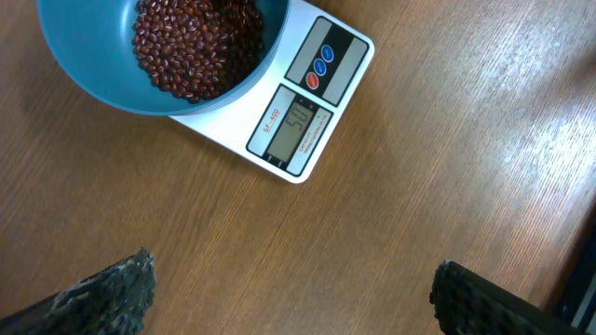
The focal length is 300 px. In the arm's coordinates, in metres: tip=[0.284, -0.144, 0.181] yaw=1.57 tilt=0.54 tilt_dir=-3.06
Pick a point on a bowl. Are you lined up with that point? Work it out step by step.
Bowl: pixel (88, 29)
Where the gripper would land: (307, 220)
Error right in the image ≈ -0.165 m
Error up in the image ≈ 0.149 m
Image right, in the arm's axes = (cos(yaw), sin(yaw)) = (cos(1.57), sin(1.57)) = (0.001, 1.000)
Image up, in the arm's axes = (-sin(yaw), cos(yaw)) = (-1.000, 0.001)
Move = error right × image right + error up × image up = -0.165 × (0.001, 1.000) + 0.149 × (-1.000, 0.001) = (-0.149, -0.165) m
Target = tip + move = (0.284, -0.144) + (-0.149, -0.165) = (0.135, -0.309) m
Distance to move = √((-0.149)² + (-0.165)²) = 0.222 m
Lined up (within 0.02 m)? 0.222 ≥ 0.02, so no
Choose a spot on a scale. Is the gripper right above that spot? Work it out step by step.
Scale: pixel (274, 122)
Where the gripper would land: (307, 220)
Error right in the image ≈ -0.029 m
Error up in the image ≈ 0.090 m
Image right, in the arm's axes = (cos(yaw), sin(yaw)) = (cos(1.57), sin(1.57)) = (0.001, 1.000)
Image up, in the arm's axes = (-sin(yaw), cos(yaw)) = (-1.000, 0.001)
Move = error right × image right + error up × image up = -0.029 × (0.001, 1.000) + 0.090 × (-1.000, 0.001) = (-0.090, -0.029) m
Target = tip + move = (0.284, -0.144) + (-0.090, -0.029) = (0.194, -0.173) m
Distance to move = √((-0.090)² + (-0.029)²) = 0.095 m
Lined up (within 0.02 m)? 0.095 ≥ 0.02, so no
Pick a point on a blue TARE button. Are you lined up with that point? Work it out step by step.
Blue TARE button: pixel (326, 50)
Where the gripper would land: (307, 220)
Error right in the image ≈ 0.017 m
Error up in the image ≈ 0.157 m
Image right, in the arm's axes = (cos(yaw), sin(yaw)) = (cos(1.57), sin(1.57)) = (0.001, 1.000)
Image up, in the arm's axes = (-sin(yaw), cos(yaw)) = (-1.000, 0.001)
Move = error right × image right + error up × image up = 0.017 × (0.001, 1.000) + 0.157 × (-1.000, 0.001) = (-0.157, 0.017) m
Target = tip + move = (0.284, -0.144) + (-0.157, 0.017) = (0.127, -0.127) m
Distance to move = √((-0.157)² + 0.017²) = 0.158 m
Lined up (within 0.02 m)? 0.158 ≥ 0.02, so no
